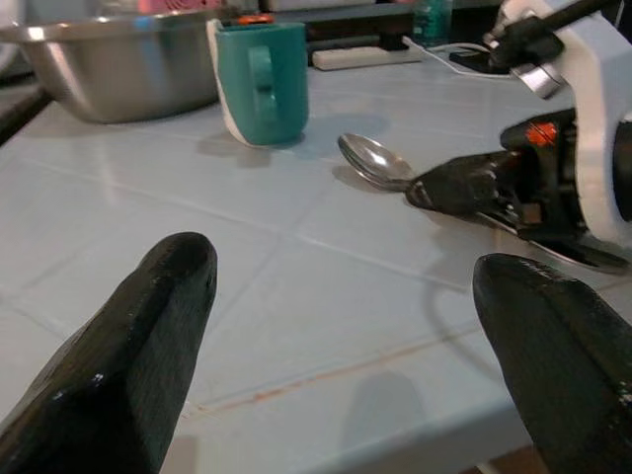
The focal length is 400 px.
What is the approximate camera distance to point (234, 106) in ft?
1.071

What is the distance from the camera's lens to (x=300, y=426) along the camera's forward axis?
0.437ft

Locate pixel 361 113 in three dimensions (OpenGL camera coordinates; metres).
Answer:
(0.045, 0.133, -0.433)

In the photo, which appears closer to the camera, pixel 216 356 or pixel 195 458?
pixel 195 458

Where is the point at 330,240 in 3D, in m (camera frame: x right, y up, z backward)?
(0.006, -0.003, -0.225)

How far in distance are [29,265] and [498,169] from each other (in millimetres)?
255

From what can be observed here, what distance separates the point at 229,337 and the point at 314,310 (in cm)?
3.9

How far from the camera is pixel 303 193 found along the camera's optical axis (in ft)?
0.910

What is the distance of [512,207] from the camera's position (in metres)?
0.203

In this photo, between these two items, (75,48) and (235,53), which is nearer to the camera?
(235,53)

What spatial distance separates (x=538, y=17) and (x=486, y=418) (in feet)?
0.487

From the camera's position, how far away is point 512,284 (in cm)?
8.4

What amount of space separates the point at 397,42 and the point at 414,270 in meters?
0.573

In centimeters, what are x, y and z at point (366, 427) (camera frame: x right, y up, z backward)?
(1.5, -6.4, -13.2)

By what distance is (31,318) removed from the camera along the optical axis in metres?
0.184

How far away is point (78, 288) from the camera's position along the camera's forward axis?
0.659 ft

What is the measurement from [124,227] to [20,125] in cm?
44.5

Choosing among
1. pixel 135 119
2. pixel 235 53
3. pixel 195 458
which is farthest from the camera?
pixel 135 119

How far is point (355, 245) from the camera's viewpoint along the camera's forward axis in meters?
0.220

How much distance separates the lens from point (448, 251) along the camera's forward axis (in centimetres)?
21.1

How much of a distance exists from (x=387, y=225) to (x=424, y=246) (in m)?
0.028

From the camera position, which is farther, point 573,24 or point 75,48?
point 75,48

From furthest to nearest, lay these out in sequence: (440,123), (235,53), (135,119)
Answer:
(135,119)
(440,123)
(235,53)
